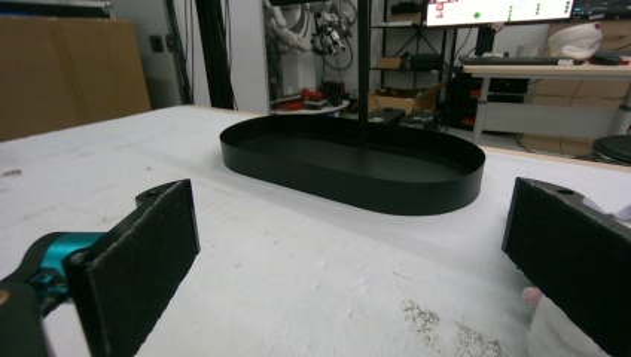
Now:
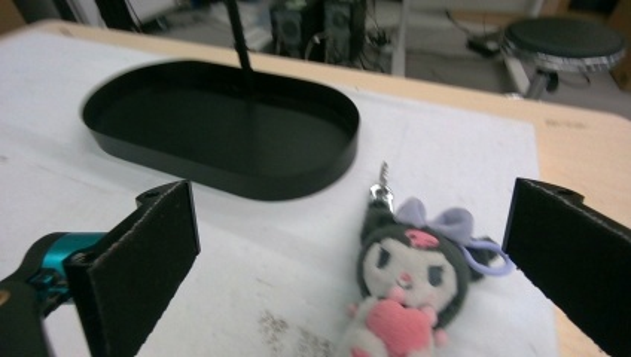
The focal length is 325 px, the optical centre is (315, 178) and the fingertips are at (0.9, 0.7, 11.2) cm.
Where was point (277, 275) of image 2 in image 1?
[416, 272]
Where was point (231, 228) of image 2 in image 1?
[356, 230]
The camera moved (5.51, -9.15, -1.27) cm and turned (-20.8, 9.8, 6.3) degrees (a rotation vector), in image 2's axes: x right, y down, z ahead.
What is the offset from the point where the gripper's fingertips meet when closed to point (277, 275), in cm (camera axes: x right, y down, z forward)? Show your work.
Same point in image 1: (416, 272)
Lens distortion: small
Without the rotation = (416, 272) rotated by (20.8, -9.8, -6.3) degrees = (358, 142)
Disparity in y = 142 − 275 = -133 px
Pixels from centre = 142 − 178 = -36 px
Depth = (focal length × move down − pixels from centre × move ahead) / disparity = (325 × (-9.15) − (-36) × (-1.27)) / (-133) = (-2973.75 − 45.72) / (-133) = -3019.47 / (-133) = 22.7 cm
Right of the camera = (x − centre x) × depth / focal length = (277 − 315) × 22.7 / 325 = -2.7 cm
Down from the camera = (y − centre y) × depth / focal length = (275 − 178) × 22.7 / 325 = 6.8 cm
Offset = (right, down, depth) − fingertips = (-2.7, 6.8, 22.7) − (0.9, 0.7, 11.2) = (-3.6, 6.1, 11.5) cm
If I closed now, would that point be between the fingertips? no
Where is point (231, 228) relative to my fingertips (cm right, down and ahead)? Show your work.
Same point in image 1: (356, 230)
Lens distortion: small
Without the rotation = (356, 230) rotated by (20.8, -9.8, -6.3) degrees = (299, 109)
Disparity in y = 109 − 228 = -119 px
Pixels from centre = 109 − 178 = -69 px
Depth = (focal length × move down − pixels from centre × move ahead) / disparity = (325 × (-9.15) − (-69) × (-1.27)) / (-119) = (-2973.75 − 87.63) / (-119) = -3061.38 / (-119) = 25.7 cm
Right of the camera = (x − centre x) × depth / focal length = (231 − 315) × 25.7 / 325 = -6.6 cm
Down from the camera = (y − centre y) × depth / focal length = (228 − 178) × 25.7 / 325 = 4.0 cm
Offset = (right, down, depth) − fingertips = (-6.6, 4.0, 25.7) − (0.9, 0.7, 11.2) = (-7.5, 3.3, 14.5) cm
If I closed now, would that point be between the fingertips? no
